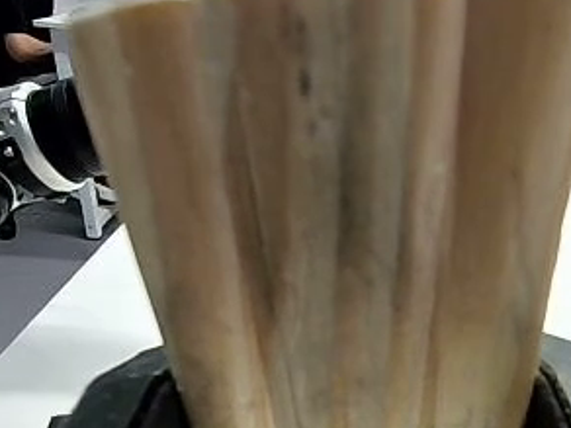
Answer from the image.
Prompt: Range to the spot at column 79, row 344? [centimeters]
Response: About 44.0cm

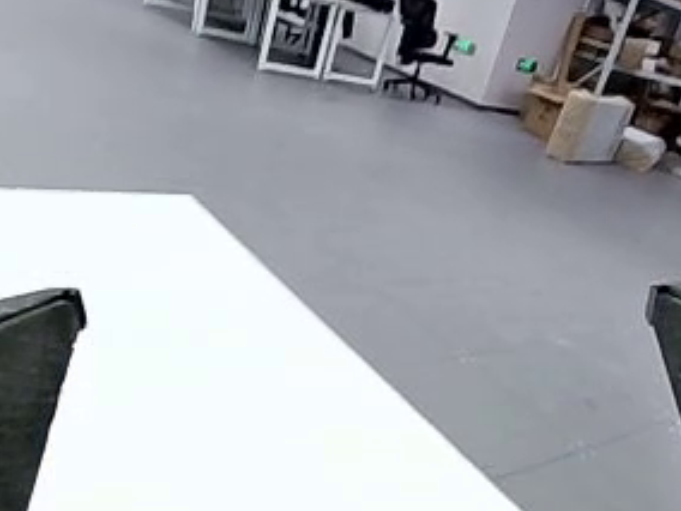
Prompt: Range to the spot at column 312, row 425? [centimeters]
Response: About 56.4cm

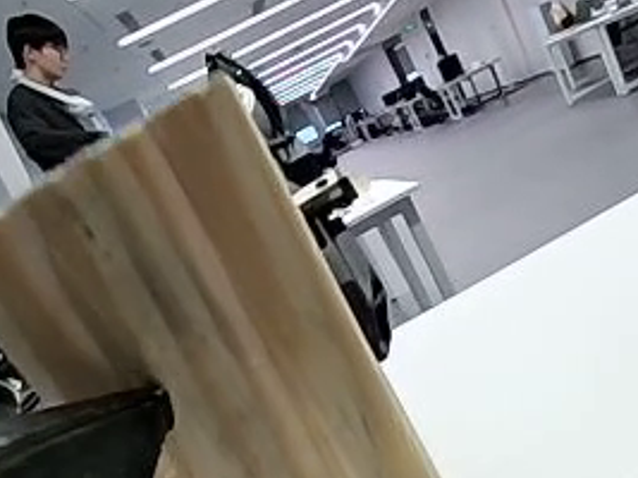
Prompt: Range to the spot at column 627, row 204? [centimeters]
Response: About 83.2cm

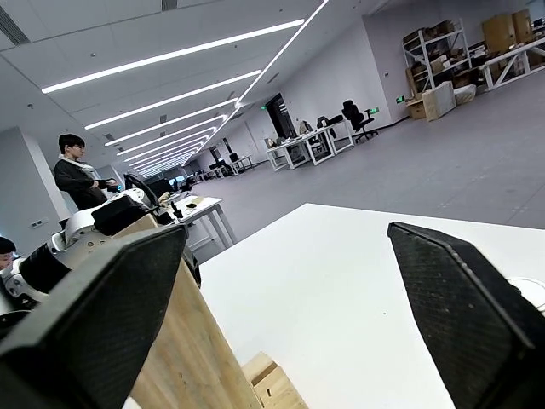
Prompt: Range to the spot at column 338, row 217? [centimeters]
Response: About 67.1cm

